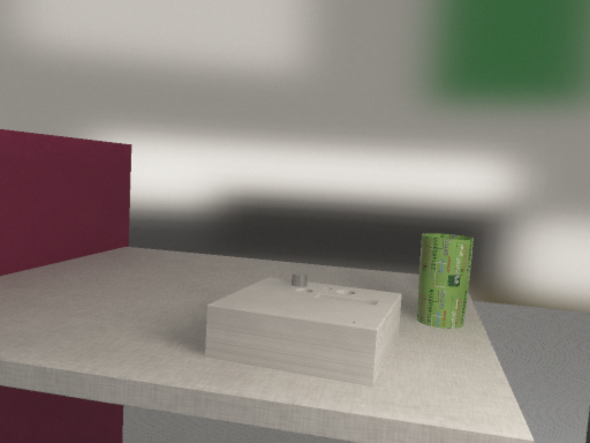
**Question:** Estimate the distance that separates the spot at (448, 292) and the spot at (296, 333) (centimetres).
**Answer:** 30.2 cm

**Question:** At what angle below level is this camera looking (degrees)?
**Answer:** 5°

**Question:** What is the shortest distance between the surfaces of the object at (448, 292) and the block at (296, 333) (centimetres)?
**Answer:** 8.7 cm

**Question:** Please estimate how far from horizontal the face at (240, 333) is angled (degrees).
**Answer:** 90°

